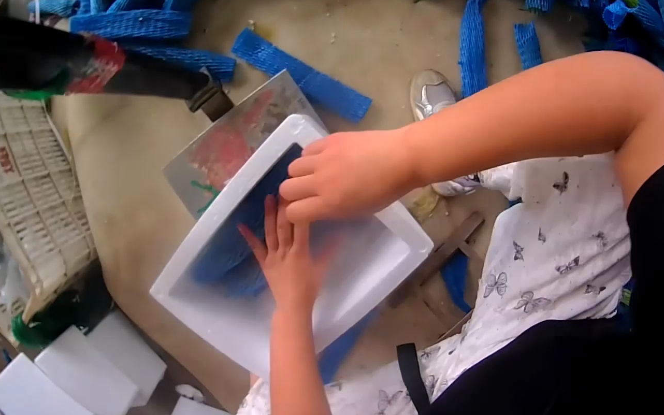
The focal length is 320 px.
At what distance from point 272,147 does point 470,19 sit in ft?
1.50

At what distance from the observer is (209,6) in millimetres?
502

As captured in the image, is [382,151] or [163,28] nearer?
[382,151]

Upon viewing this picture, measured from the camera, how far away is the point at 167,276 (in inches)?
15.07

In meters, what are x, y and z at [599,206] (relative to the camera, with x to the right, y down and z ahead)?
(0.247, 0.007, 0.220)

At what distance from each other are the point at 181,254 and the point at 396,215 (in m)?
0.27

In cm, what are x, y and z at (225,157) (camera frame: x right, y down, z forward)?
(-18.2, -8.2, 51.9)

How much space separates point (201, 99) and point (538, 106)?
0.48 m

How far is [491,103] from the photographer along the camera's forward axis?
0.20 metres

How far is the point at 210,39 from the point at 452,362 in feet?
2.28

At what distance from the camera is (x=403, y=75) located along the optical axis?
541 mm

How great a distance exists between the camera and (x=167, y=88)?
45.5 centimetres

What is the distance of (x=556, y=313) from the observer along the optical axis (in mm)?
297

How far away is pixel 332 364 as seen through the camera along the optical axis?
642mm

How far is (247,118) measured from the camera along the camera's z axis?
498 mm

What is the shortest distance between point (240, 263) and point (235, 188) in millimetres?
144

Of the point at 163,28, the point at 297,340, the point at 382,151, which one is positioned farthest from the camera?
the point at 163,28

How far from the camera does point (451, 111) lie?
228 millimetres

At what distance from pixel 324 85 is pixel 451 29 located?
270mm

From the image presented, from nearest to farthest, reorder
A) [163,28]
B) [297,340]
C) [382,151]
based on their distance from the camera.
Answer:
1. [382,151]
2. [297,340]
3. [163,28]

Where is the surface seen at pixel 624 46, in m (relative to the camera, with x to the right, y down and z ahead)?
(0.595, -0.311, 0.374)
